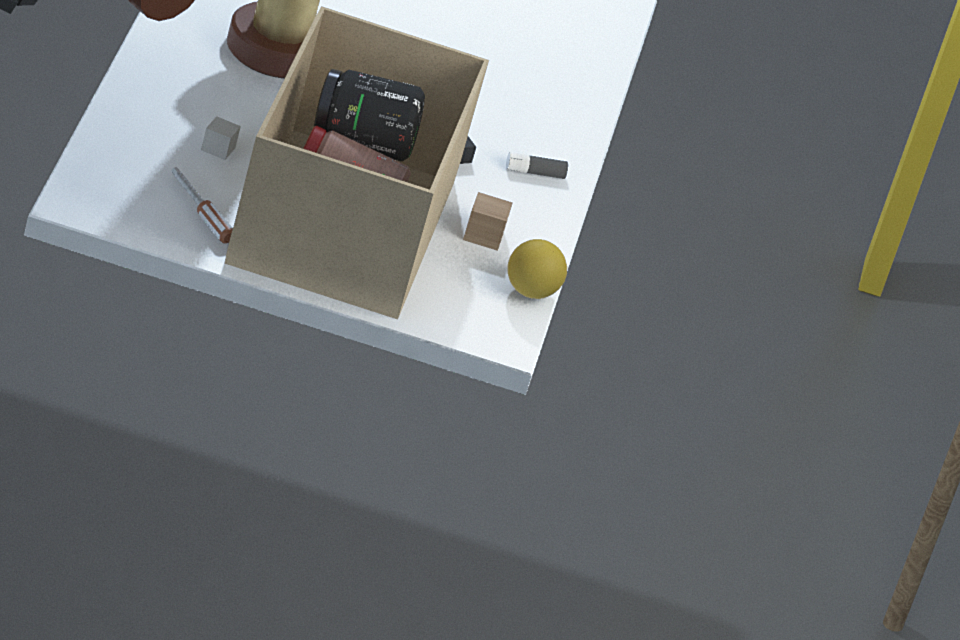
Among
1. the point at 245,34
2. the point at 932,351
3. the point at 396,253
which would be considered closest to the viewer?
the point at 396,253

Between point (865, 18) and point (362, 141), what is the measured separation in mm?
2353

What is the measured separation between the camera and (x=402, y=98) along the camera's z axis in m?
4.700

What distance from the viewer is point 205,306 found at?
583.9cm

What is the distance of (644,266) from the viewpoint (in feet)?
20.271

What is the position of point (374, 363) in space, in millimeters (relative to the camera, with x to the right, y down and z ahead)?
(-144, 59, 5826)

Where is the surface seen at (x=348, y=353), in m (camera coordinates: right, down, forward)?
(-0.180, 0.046, 5.830)

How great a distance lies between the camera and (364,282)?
15.209 ft

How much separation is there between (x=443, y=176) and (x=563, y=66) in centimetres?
56.4

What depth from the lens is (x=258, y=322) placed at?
19.154 ft

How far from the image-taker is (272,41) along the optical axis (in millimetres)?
4984

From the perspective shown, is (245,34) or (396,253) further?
(245,34)

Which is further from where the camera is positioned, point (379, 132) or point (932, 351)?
point (932, 351)

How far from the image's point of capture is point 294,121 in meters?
4.883

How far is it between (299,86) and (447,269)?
272 millimetres

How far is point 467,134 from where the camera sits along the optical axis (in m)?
4.849

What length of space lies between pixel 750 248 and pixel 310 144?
1.721 meters
